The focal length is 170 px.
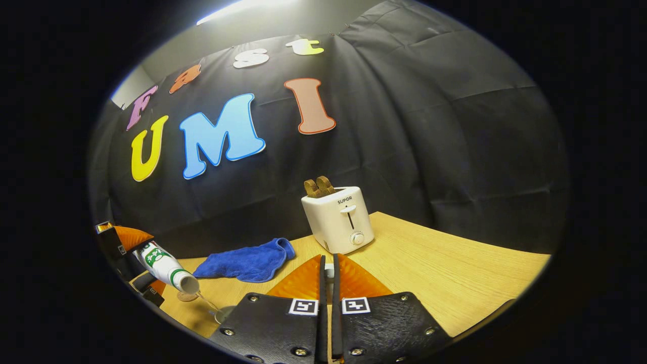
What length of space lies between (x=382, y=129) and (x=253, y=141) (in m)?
0.516

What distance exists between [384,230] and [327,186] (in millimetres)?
219

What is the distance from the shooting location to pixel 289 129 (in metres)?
0.591

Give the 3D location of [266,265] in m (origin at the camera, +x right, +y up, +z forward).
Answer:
(-0.152, -0.234, 0.358)

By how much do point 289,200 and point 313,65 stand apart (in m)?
0.817

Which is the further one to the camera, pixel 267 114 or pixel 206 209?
pixel 267 114

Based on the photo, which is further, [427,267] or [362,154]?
[362,154]

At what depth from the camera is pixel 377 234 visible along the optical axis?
41.3cm

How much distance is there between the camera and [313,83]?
2.082ft

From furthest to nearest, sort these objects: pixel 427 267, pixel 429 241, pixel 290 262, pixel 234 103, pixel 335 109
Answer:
pixel 335 109 → pixel 234 103 → pixel 290 262 → pixel 429 241 → pixel 427 267

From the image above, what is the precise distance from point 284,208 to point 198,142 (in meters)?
0.472

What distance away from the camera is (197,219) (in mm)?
480

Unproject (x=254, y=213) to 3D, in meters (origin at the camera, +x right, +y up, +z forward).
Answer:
(-0.255, -0.112, 0.546)

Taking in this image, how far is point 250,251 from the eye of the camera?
44.4cm

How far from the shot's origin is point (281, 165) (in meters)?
0.577

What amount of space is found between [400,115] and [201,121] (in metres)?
0.807

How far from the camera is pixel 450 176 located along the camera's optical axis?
0.387 metres

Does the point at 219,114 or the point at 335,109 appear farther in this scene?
the point at 335,109

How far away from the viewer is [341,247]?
0.347m

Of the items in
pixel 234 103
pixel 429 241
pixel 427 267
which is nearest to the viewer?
pixel 427 267

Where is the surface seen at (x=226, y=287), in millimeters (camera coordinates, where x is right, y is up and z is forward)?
(-248, -290, 274)

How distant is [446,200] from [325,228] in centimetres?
40.4

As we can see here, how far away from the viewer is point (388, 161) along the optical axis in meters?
0.610
